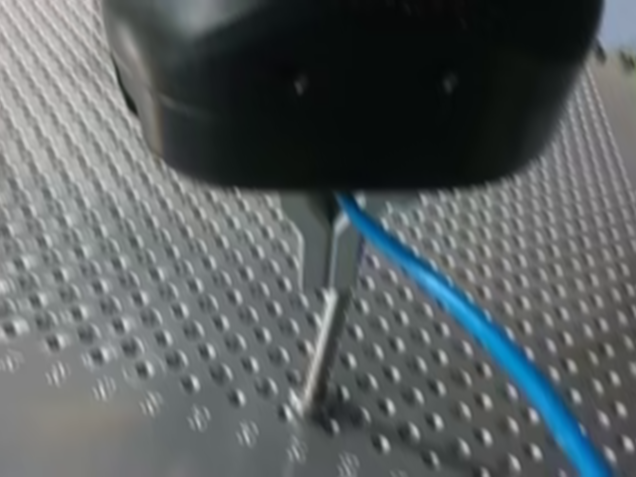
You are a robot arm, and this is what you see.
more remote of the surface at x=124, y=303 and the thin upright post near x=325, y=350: The surface at x=124, y=303
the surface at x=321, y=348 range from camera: 26cm
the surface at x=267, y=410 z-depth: 27cm
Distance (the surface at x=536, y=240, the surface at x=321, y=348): 21cm
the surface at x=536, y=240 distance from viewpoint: 42cm
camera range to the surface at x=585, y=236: 43cm
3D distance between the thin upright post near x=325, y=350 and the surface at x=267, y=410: 4cm
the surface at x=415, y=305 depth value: 35cm
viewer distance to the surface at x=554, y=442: 29cm
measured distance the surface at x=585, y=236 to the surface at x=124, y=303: 28cm
